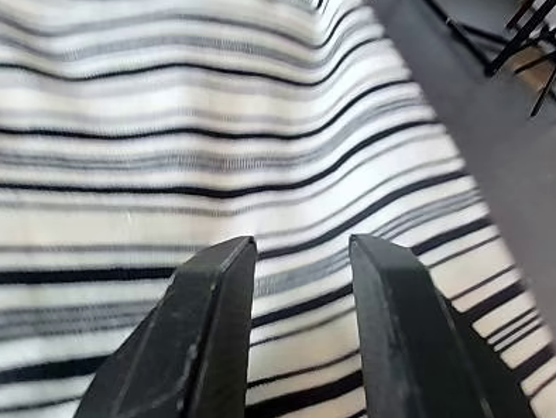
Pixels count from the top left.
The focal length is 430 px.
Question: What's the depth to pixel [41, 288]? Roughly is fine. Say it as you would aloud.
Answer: four inches

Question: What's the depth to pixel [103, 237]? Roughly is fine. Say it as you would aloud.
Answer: five inches

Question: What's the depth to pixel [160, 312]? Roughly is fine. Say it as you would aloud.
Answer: three inches

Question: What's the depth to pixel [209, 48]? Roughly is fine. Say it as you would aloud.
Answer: six inches

